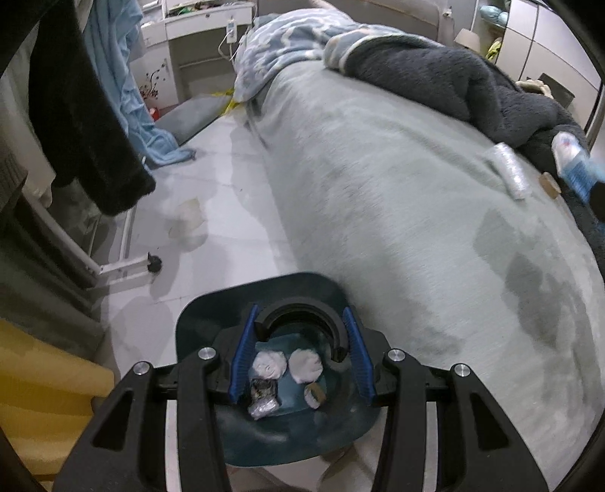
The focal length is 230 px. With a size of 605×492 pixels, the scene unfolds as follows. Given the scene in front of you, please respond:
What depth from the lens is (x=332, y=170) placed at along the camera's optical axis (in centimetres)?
26.7

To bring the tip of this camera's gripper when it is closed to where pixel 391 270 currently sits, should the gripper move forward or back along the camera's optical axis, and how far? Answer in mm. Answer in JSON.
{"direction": "forward", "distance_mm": 58}

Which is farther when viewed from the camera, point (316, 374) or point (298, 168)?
point (316, 374)

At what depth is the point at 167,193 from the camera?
2.474ft

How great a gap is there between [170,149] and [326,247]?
95.7cm

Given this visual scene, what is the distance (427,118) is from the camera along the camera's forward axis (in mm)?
251

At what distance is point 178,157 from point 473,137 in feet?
3.356

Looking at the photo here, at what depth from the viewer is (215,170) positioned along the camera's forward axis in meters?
0.824

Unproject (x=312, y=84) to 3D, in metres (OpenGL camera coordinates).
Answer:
(0.021, 0.300, -0.342)

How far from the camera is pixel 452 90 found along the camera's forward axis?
23.7 centimetres

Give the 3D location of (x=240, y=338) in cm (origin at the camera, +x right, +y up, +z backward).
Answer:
(-2.5, -3.6, -8.8)

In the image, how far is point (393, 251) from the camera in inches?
7.39

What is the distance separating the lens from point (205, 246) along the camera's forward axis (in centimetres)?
64.1

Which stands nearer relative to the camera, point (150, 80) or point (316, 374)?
point (316, 374)

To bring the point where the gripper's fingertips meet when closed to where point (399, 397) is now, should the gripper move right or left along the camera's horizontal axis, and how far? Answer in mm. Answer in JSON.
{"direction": "right", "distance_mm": 30}

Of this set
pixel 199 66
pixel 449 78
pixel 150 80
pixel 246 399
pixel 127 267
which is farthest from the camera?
pixel 199 66

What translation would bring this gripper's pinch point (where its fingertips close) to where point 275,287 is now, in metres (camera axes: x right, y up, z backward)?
(-0.032, -0.012, -0.169)

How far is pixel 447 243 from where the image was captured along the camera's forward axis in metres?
0.155

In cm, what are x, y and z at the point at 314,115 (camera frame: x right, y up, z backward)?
(2.0, 20.5, -30.8)

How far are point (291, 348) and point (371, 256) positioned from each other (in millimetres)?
362

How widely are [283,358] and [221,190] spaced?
58.8cm

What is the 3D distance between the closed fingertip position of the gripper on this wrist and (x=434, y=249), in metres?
0.114

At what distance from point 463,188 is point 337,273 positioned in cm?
17.5

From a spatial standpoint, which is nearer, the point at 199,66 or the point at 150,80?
the point at 150,80

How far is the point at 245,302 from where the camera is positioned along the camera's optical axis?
0.309 metres

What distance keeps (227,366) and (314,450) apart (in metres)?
0.231

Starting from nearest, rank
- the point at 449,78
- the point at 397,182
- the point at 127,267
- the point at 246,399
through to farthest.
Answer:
the point at 397,182 < the point at 449,78 < the point at 246,399 < the point at 127,267
